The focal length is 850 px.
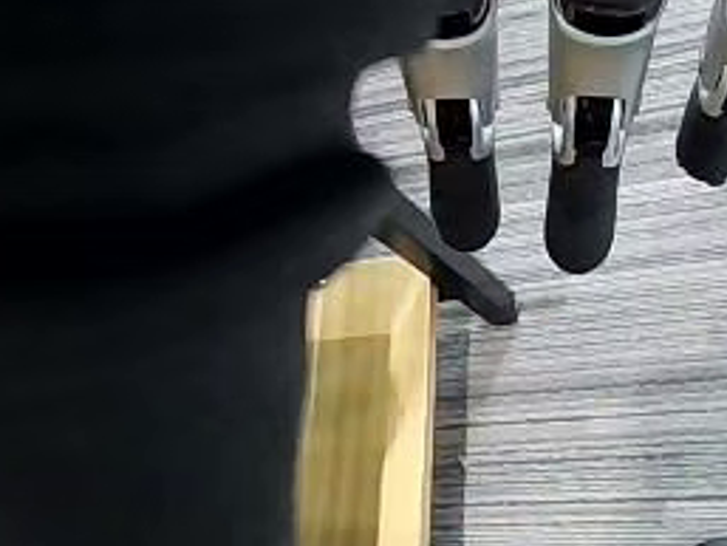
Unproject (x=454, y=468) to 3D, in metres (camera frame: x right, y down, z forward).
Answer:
(0.066, 0.143, 0.617)

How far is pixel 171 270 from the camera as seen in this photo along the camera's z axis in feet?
0.166

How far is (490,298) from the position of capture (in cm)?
60.0

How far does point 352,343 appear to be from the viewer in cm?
56.8

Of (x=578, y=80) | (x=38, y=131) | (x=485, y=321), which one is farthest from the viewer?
(x=485, y=321)

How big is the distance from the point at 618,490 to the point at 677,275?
0.155m

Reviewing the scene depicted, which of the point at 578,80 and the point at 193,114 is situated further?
the point at 578,80

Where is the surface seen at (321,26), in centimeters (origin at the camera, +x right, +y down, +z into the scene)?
(-0.2, -1.4, 5.0)

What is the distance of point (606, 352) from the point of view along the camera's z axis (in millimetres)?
580

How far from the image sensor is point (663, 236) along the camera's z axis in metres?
0.584

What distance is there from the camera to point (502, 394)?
0.614 m

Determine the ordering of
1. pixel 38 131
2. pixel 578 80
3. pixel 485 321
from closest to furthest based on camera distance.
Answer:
pixel 38 131, pixel 578 80, pixel 485 321

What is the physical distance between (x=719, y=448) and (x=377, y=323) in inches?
9.42

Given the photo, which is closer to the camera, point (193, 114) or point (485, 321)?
point (193, 114)

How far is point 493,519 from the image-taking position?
58.9 centimetres

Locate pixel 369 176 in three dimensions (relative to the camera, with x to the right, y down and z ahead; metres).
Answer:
(0.000, -0.007, 0.060)

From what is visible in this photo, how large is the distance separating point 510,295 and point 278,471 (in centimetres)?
57.6

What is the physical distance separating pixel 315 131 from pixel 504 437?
572 mm

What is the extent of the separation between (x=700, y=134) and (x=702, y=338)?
0.433 metres

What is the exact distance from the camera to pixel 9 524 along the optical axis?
52 millimetres

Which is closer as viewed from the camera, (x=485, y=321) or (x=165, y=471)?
(x=165, y=471)

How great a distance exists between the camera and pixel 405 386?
0.548 m

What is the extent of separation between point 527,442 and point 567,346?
7.5 cm
